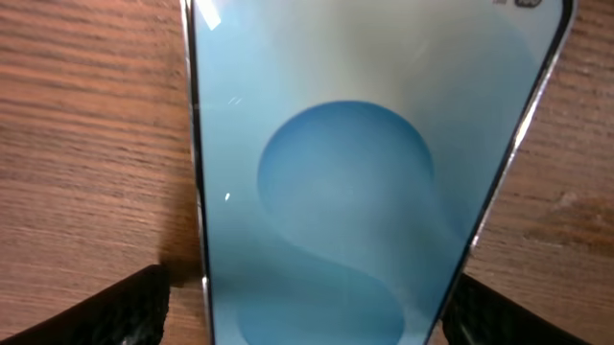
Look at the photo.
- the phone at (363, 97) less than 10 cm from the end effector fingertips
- Yes
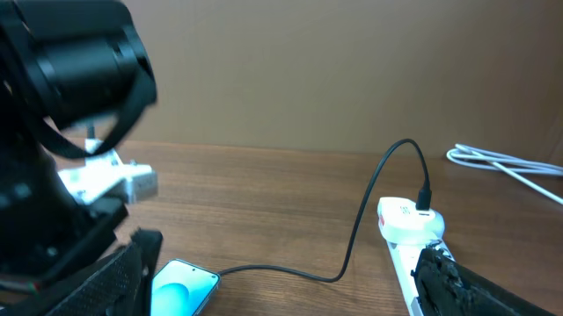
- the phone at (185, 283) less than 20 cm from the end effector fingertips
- No
